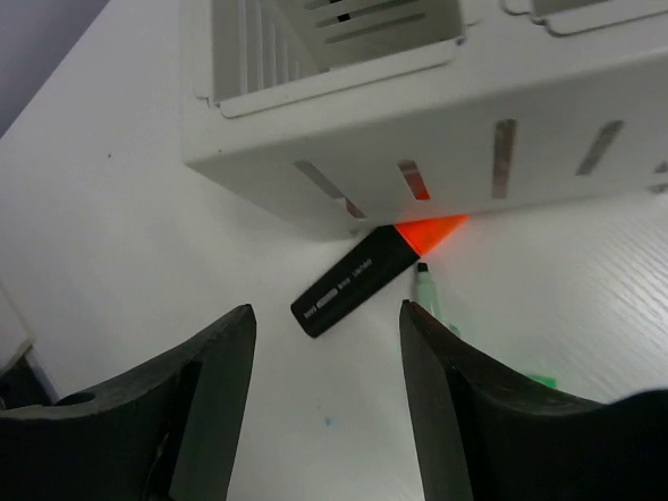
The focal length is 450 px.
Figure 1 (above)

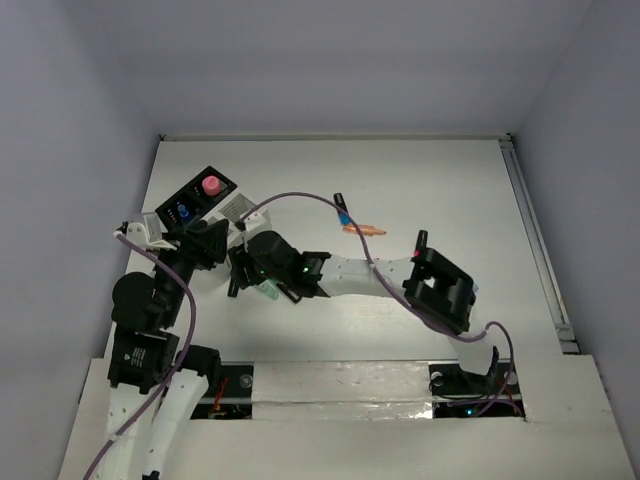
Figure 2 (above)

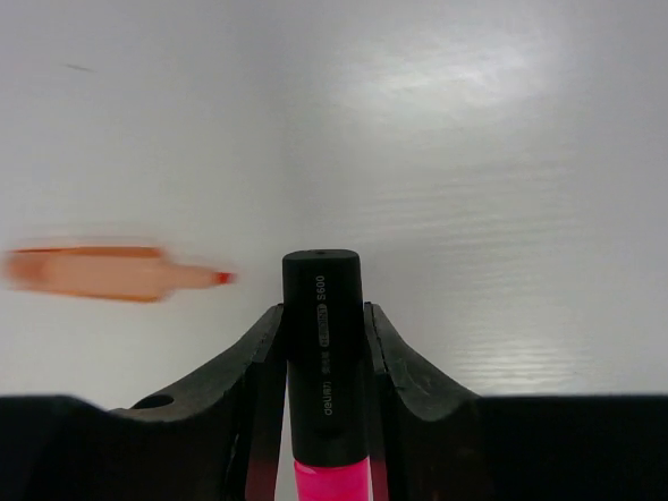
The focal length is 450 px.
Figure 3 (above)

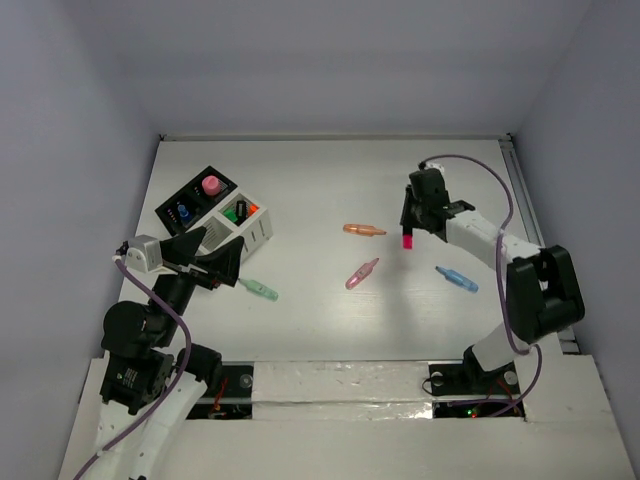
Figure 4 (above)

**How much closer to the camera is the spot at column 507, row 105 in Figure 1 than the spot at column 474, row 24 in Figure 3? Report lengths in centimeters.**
7.8 cm

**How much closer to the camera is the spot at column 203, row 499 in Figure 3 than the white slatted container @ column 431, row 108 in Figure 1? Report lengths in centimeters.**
5.5 cm

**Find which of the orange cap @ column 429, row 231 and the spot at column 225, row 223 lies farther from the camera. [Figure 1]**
the spot at column 225, row 223

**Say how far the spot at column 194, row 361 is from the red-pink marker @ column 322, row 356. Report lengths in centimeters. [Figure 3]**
12.5 cm

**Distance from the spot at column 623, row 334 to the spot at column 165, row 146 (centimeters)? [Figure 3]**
23.9 cm

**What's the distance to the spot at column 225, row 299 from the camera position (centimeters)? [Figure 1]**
27.3 cm

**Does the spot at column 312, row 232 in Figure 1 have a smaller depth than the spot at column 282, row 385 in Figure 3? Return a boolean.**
false

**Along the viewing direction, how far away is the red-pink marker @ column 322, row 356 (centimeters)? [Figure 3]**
13.7 cm

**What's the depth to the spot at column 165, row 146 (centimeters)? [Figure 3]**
22.4 cm

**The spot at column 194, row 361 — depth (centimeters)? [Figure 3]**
23.7 cm

